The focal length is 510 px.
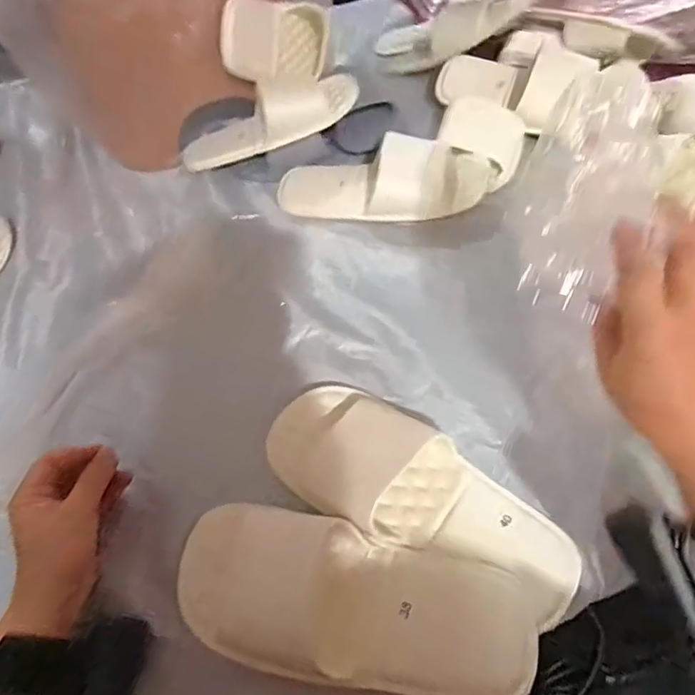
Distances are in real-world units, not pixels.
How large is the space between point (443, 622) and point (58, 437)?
0.369 meters

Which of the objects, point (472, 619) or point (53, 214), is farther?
point (53, 214)

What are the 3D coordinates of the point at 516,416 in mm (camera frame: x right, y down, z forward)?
(148, 60, 449)

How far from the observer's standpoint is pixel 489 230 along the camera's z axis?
555 millimetres

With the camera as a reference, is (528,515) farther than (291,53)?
No

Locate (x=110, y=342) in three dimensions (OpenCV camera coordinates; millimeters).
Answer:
(-241, -5, 522)

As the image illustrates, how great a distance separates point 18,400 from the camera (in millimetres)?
499

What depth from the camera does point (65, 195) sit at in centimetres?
64.4

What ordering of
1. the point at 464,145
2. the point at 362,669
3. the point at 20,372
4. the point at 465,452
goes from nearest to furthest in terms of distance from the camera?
the point at 362,669
the point at 465,452
the point at 20,372
the point at 464,145

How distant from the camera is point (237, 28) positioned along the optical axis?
1.841 feet

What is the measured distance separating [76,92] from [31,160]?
0.119 meters

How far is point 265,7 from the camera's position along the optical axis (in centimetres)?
59.2

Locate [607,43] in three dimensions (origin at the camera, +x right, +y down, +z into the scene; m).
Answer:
(0.332, -0.388, 0.653)

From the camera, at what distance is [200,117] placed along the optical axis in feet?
2.224

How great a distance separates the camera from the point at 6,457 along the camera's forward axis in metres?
0.464

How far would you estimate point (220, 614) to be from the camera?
14.48 inches

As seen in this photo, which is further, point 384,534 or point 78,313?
point 78,313

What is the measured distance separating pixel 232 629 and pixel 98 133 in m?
0.608

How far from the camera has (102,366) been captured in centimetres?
51.1

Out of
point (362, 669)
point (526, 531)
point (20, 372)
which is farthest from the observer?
point (20, 372)

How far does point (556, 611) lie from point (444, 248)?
1.178 ft

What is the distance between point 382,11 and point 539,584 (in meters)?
0.876

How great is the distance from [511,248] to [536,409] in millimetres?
182
